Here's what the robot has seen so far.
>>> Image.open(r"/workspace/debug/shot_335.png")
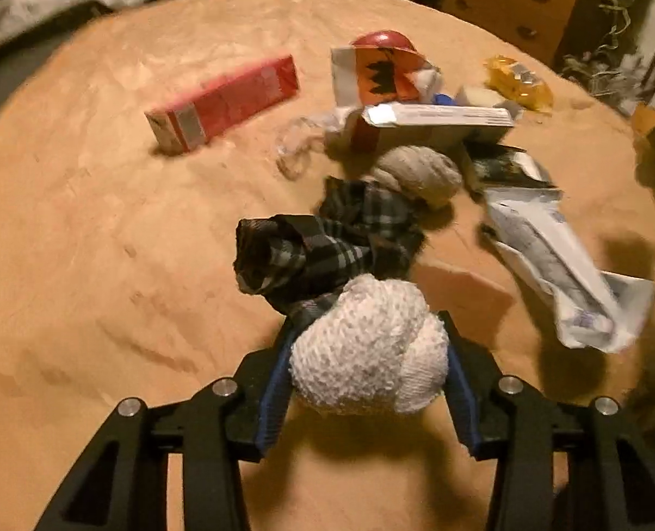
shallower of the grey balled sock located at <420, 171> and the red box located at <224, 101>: grey balled sock
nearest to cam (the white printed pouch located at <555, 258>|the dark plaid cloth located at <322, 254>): dark plaid cloth
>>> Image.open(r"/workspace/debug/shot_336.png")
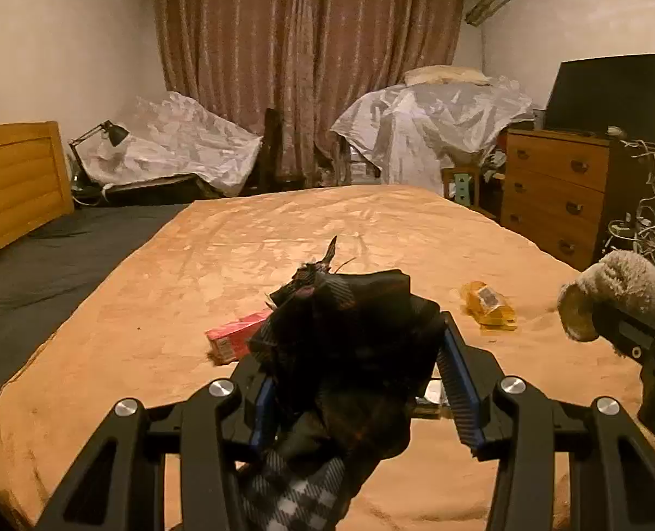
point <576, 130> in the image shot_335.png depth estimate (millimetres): 307
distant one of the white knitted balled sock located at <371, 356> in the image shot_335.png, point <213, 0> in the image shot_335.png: point <213, 0> in the image shot_335.png
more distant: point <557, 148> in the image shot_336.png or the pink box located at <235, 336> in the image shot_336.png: point <557, 148> in the image shot_336.png
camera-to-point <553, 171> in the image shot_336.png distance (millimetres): 1230
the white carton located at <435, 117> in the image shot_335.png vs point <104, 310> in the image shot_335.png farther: white carton located at <435, 117> in the image shot_335.png
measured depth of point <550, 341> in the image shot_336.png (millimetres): 382
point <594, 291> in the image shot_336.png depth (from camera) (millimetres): 112
